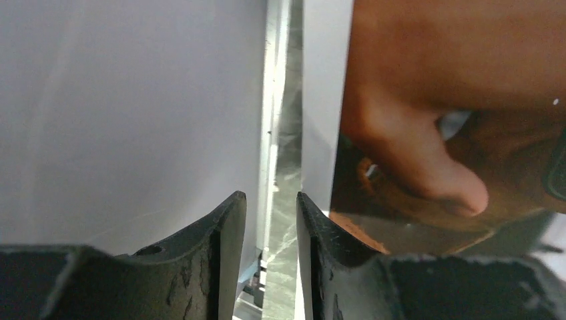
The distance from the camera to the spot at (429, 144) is 0.111 metres.
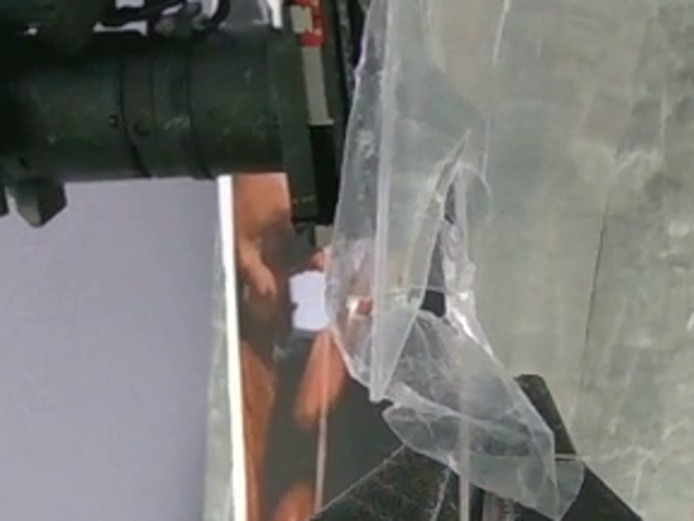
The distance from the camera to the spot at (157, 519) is 0.826 metres.
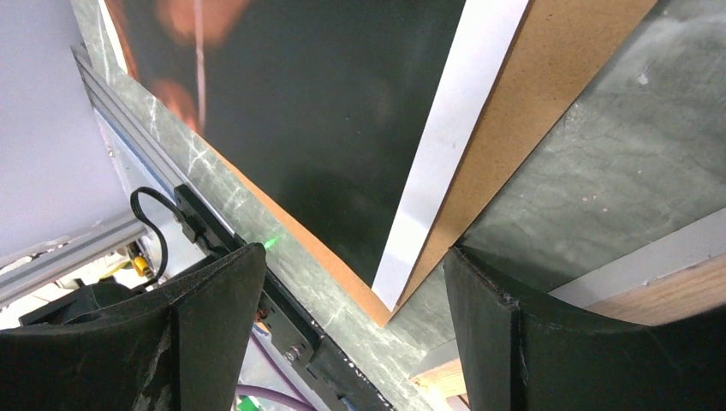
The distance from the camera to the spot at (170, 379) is 0.079 metres.
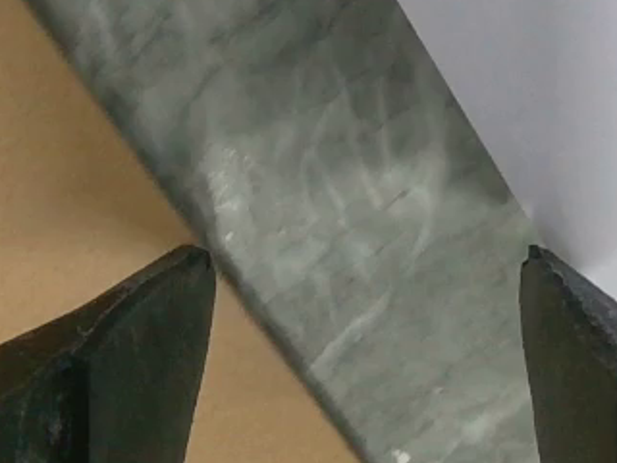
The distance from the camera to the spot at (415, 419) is 0.193 metres.
